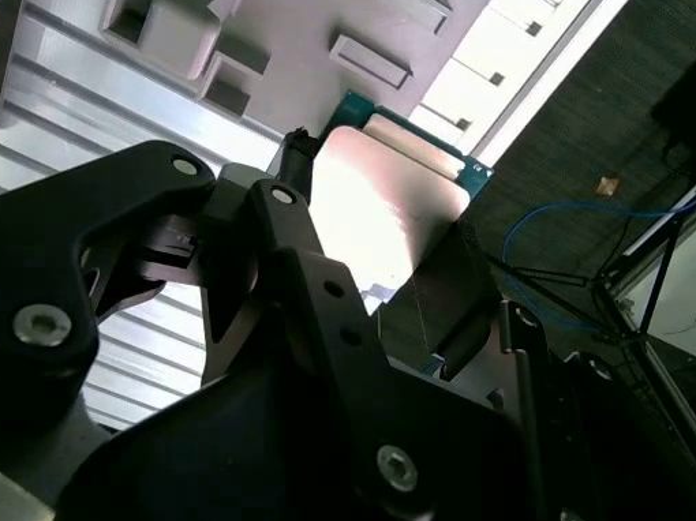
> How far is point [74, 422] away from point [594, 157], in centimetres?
Around 141.3 centimetres.
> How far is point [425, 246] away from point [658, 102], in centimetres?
Around 130.1 centimetres.
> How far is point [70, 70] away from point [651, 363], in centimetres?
Around 123.2 centimetres.
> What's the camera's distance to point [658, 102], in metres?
Around 1.224 metres.
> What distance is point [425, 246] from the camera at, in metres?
Around 0.169 metres.
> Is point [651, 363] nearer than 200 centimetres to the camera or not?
Yes.
